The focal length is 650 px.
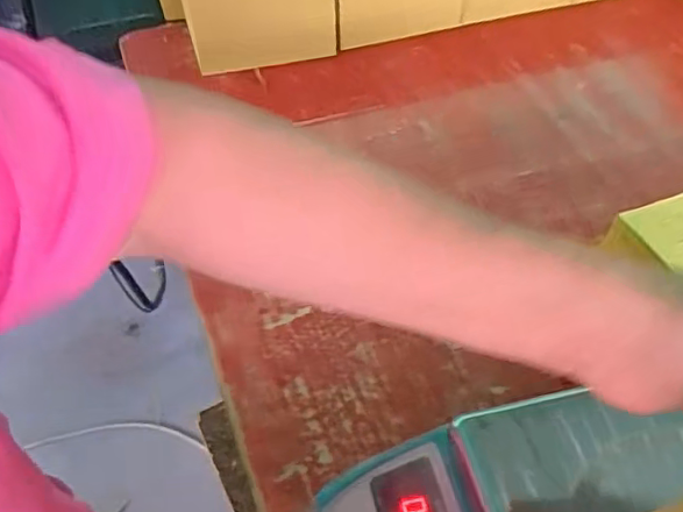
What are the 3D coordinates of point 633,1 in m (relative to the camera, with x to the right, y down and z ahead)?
(0.381, -0.330, 0.870)

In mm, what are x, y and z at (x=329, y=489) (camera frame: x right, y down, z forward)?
(-8, 155, 425)

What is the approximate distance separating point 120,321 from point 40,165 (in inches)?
50.21

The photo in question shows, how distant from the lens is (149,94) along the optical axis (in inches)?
11.60

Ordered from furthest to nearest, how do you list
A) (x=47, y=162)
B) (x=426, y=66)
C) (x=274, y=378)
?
(x=426, y=66)
(x=274, y=378)
(x=47, y=162)

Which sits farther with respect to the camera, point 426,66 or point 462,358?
point 426,66

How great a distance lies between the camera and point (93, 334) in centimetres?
143.0

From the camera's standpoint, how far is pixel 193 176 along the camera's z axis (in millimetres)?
284

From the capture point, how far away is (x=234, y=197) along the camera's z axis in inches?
11.22

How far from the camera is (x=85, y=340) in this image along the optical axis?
1.425 metres

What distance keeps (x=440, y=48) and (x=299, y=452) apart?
0.510 metres

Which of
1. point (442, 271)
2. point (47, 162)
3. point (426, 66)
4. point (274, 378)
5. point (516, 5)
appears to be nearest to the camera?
point (47, 162)

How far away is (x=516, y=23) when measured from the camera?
0.824 metres

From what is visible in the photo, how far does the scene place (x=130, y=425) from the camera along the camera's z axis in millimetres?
1360

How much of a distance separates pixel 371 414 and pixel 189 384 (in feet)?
3.268

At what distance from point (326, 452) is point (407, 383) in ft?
0.291

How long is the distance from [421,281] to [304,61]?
532mm

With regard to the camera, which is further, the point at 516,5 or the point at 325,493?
the point at 516,5

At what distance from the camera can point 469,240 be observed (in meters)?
0.262

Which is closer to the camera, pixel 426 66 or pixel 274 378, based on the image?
pixel 274 378

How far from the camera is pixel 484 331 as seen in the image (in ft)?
0.904

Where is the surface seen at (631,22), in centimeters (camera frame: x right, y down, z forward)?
(36.4, -29.1, 83.6)

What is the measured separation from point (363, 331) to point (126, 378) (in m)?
1.007
